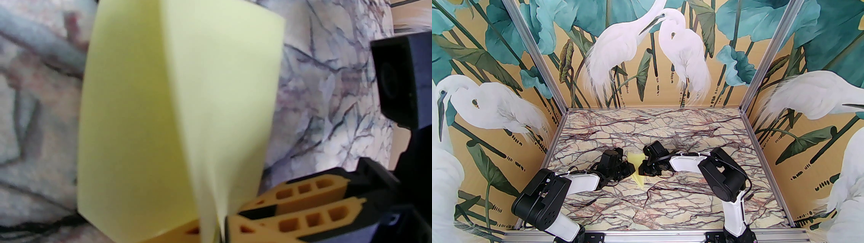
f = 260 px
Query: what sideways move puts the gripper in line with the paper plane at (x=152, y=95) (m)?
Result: 0.018 m left
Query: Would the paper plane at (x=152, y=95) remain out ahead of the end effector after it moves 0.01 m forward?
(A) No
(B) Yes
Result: B
